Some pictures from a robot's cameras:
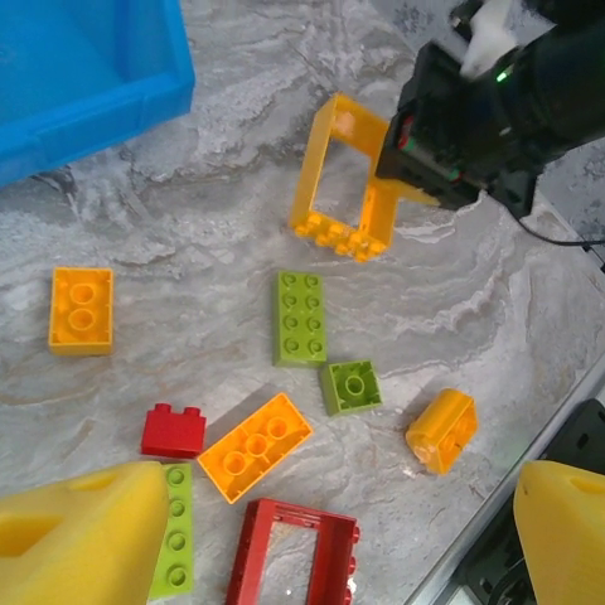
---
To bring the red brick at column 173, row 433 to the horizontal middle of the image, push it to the right.
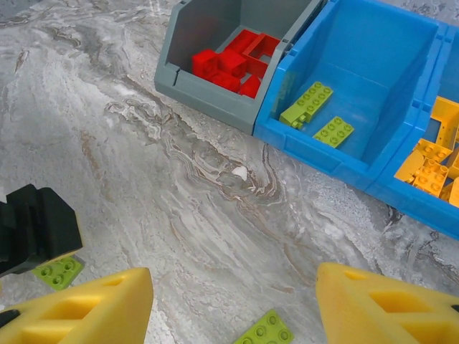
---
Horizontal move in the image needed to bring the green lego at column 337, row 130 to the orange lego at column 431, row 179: right.
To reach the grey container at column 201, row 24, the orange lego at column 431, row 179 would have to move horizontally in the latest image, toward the left.
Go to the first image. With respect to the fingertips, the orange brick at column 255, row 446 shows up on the left side of the frame.
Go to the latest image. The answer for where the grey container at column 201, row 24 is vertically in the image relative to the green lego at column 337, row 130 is up.
